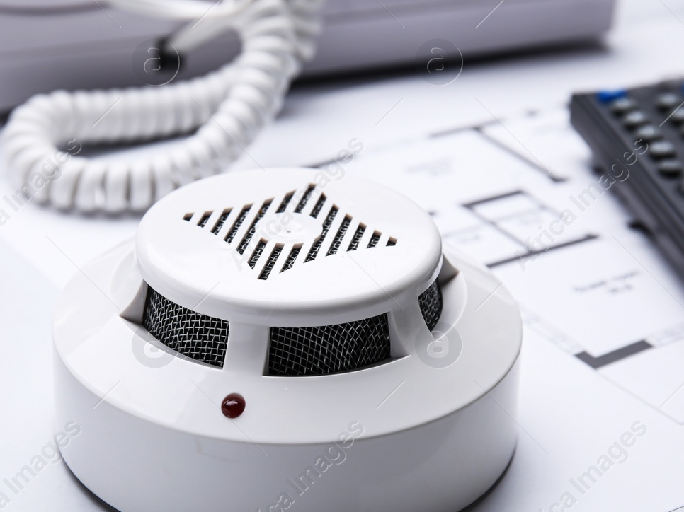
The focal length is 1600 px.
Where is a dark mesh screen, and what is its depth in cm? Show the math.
Position in the image: (328, 347)
Edge pixels: (267, 358), (389, 338)
Span in pixels = √((389 - 267)² + (358 - 338)²) = 124 px
True span ≈ 2.5 cm
Distance = focal length × true span / span in pixels = 1600 × 2.5 / 124 = 32.3 cm
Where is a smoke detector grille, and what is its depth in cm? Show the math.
Position in the image: (284, 338)
Edge pixels: (148, 332), (431, 329)
Span in pixels = √((431 - 148)² + (332 - 329)²) = 283 px
True span ≈ 5.8 cm
Distance = focal length × true span / span in pixels = 1600 × 5.8 / 283 = 32.8 cm
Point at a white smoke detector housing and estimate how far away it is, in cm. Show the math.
Position in the image: (289, 365)
Edge pixels: (57, 358), (516, 375)
Span in pixels = √((516 - 57)² + (375 - 358)²) = 459 px
True span ≈ 9.4 cm
Distance = focal length × true span / span in pixels = 1600 × 9.4 / 459 = 32.8 cm
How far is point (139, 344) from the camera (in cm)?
33.4
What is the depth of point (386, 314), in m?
0.33
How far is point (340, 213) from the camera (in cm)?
34.9
